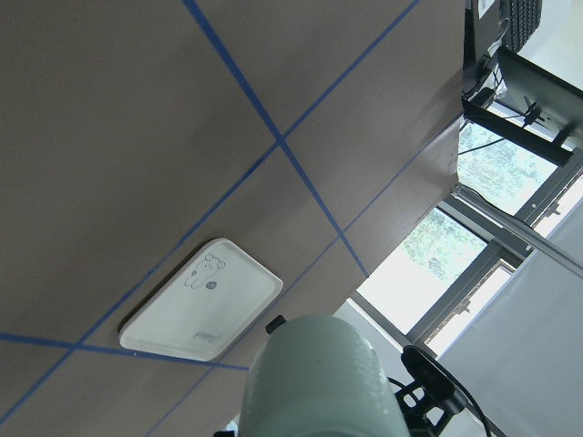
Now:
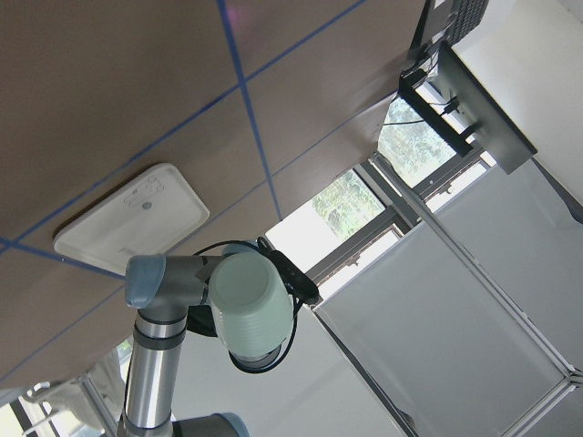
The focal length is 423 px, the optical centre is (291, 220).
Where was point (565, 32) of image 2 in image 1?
out of view
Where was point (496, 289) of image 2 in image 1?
out of view
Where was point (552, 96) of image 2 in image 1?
out of view
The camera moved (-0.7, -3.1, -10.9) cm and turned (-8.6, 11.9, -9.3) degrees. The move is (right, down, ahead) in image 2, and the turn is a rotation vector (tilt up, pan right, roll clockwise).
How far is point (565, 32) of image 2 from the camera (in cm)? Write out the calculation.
In image 1: out of view, so can't triangulate
Estimated depth ≈ 146.8 cm
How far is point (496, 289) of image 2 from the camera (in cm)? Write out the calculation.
In image 1: out of view, so can't triangulate
Estimated depth ≈ 135.0 cm
